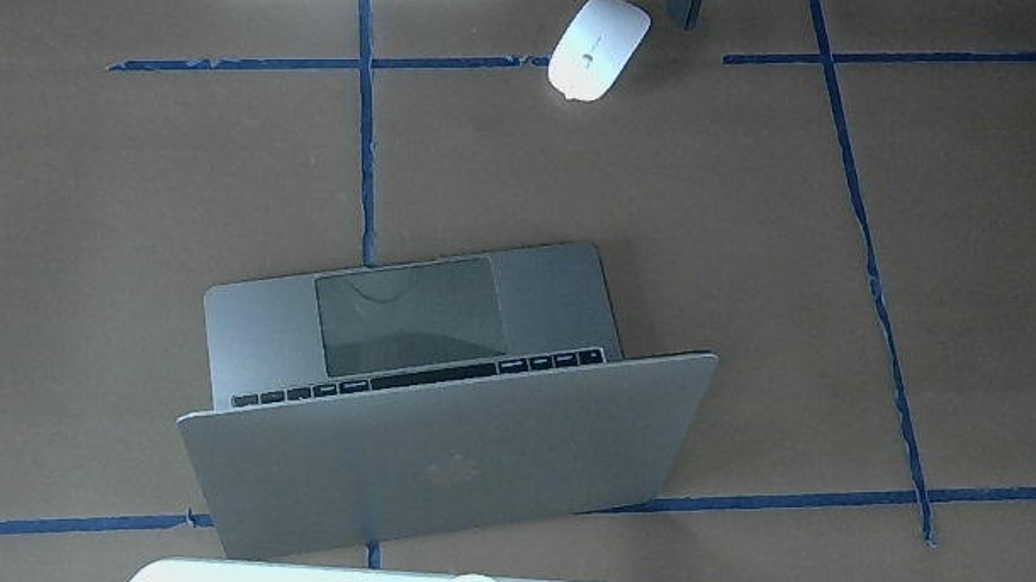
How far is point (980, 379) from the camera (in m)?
0.898
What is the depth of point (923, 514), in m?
0.851
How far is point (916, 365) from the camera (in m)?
0.904
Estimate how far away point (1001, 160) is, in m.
0.983
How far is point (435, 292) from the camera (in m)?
0.897
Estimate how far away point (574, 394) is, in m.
0.668
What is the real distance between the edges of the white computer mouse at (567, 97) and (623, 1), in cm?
10.8
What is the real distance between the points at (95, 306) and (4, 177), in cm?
14.2
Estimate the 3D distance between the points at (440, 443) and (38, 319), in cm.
36.7
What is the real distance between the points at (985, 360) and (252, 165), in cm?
60.1
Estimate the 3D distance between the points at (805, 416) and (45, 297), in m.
0.583
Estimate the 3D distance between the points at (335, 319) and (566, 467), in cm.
23.3
